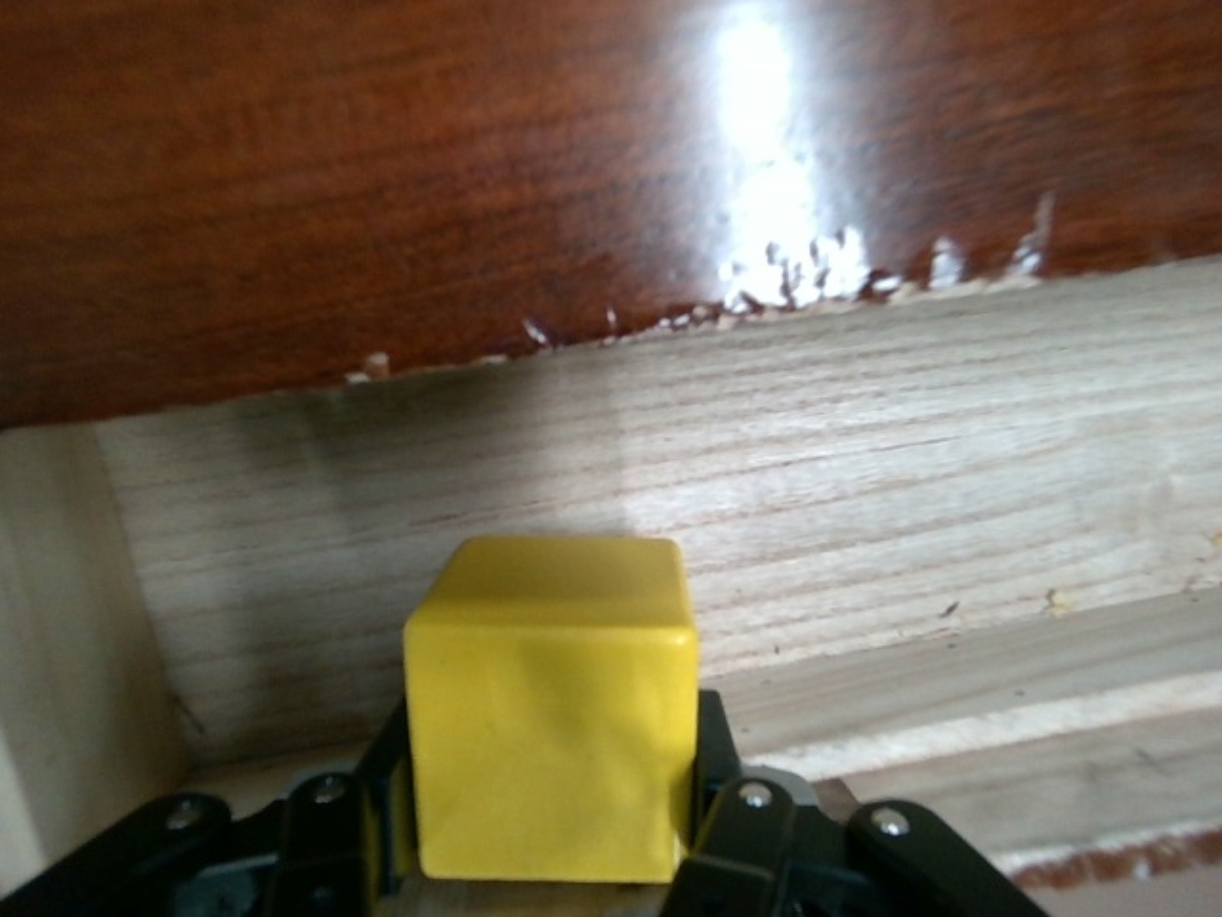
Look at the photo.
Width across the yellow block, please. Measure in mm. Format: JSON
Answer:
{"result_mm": 47}
